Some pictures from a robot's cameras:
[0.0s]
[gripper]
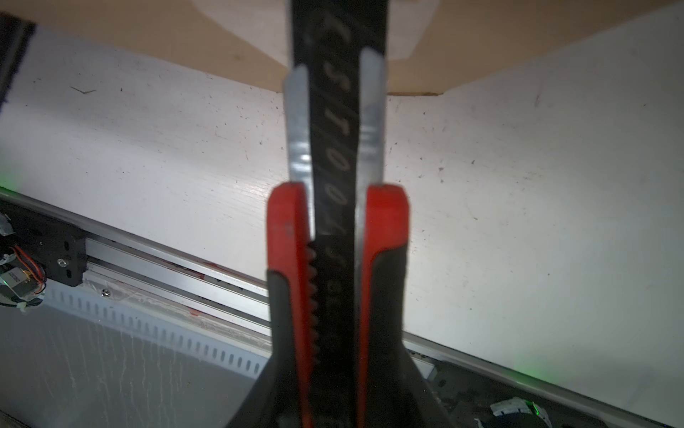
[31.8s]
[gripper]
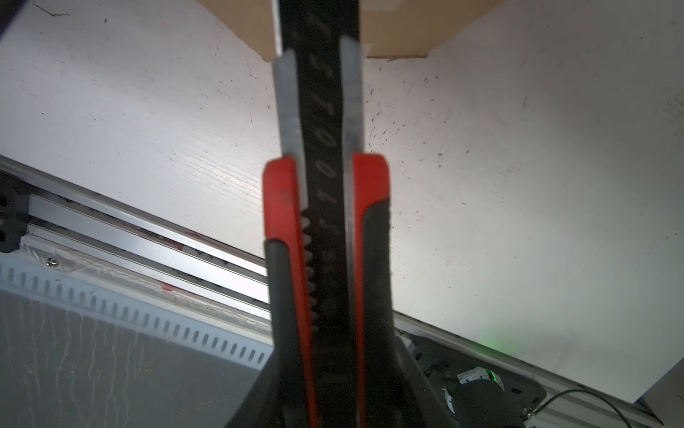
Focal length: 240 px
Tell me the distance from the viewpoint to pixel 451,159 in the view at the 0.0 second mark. Along the camera's viewing axis, pixel 451,159 in the view at the 0.0 second mark is 199 millimeters out.
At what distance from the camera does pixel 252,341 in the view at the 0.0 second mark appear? The distance from the camera to pixel 252,341 in the view at the 0.0 second mark is 284 millimeters.
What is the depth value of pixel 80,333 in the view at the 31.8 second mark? The camera is separated from pixel 80,333 in the view at the 31.8 second mark by 265 millimeters.
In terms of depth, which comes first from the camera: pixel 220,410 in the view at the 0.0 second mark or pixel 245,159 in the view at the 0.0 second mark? In the comparison between pixel 220,410 in the view at the 0.0 second mark and pixel 245,159 in the view at the 0.0 second mark, the closer to the camera is pixel 245,159 in the view at the 0.0 second mark.
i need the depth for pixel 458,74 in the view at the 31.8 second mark In camera coordinates, pixel 458,74 in the view at the 31.8 second mark has a depth of 201 millimeters.
